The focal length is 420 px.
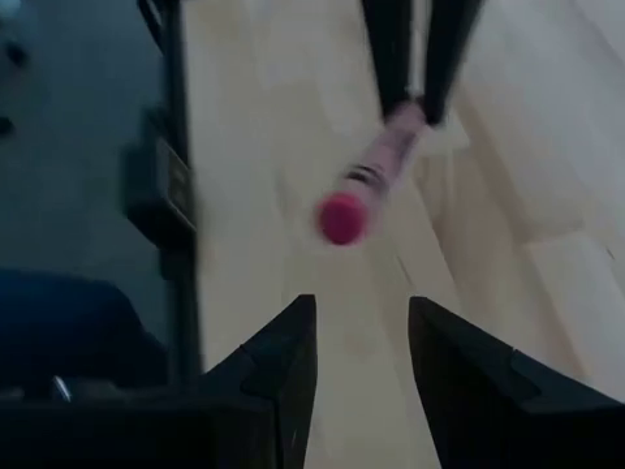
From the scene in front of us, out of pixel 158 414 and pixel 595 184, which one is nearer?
pixel 158 414

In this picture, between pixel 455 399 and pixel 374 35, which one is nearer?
pixel 455 399

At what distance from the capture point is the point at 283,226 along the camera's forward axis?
0.28m

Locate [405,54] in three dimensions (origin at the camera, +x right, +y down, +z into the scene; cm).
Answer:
(2.6, -5.0, 11.7)

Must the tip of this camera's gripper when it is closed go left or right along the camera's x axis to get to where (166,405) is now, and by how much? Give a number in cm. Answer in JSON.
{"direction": "left", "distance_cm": 2.6}

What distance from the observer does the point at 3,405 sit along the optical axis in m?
0.04

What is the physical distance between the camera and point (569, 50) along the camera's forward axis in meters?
0.33

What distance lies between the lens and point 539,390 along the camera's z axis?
59 mm

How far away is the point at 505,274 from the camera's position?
0.816 ft

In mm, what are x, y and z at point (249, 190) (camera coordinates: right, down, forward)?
(-43, -30, 292)

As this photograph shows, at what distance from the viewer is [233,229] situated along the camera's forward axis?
279mm

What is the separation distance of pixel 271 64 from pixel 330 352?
9.29 inches

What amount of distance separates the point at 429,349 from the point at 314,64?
303 millimetres

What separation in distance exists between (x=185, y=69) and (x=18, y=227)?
122.5 cm

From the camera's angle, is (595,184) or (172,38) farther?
(172,38)

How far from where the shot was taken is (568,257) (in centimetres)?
25.0

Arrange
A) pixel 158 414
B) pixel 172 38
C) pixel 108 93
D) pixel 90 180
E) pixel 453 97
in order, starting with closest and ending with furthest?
pixel 158 414 → pixel 453 97 → pixel 172 38 → pixel 90 180 → pixel 108 93

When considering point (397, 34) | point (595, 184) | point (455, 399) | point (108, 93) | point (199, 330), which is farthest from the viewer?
point (108, 93)

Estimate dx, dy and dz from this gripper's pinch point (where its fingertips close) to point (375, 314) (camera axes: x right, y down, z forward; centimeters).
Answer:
(2.3, 2.7, 13.6)

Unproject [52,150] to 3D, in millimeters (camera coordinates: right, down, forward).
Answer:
(-861, -279, 1431)

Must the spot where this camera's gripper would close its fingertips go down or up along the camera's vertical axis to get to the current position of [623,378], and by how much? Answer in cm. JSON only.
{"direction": "down", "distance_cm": 5.7}

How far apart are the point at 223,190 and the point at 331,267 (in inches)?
3.71

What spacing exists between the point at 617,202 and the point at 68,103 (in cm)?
170.9

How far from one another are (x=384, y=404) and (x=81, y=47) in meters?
1.90

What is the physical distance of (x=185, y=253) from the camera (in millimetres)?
273

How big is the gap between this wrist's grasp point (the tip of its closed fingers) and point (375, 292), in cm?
14.5

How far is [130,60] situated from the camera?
1597mm
